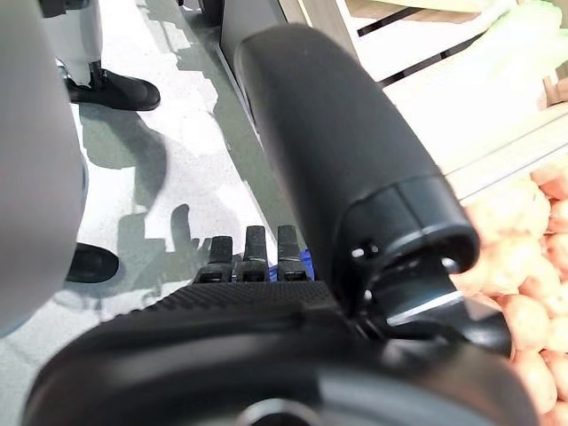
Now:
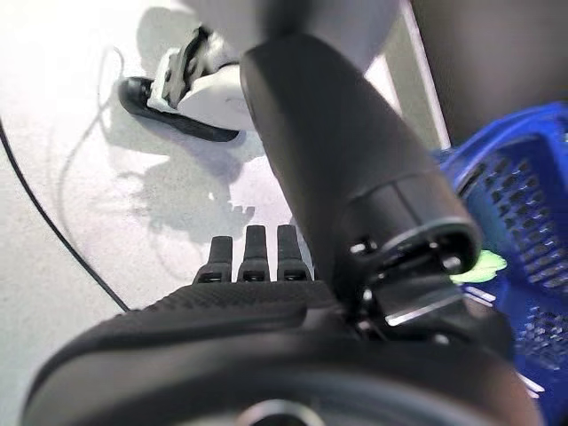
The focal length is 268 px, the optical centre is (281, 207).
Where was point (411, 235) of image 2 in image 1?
on the gripper
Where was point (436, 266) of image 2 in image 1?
on the gripper
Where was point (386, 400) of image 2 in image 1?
on the gripper
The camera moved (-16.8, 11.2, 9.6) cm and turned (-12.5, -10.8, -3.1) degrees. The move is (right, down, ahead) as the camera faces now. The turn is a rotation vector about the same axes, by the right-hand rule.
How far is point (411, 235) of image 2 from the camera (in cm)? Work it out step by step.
In image 1: it moves with the camera, so can't triangulate
Depth ≈ 5.4 cm
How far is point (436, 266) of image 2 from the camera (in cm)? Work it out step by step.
In image 1: it moves with the camera, so can't triangulate
Depth ≈ 5.9 cm
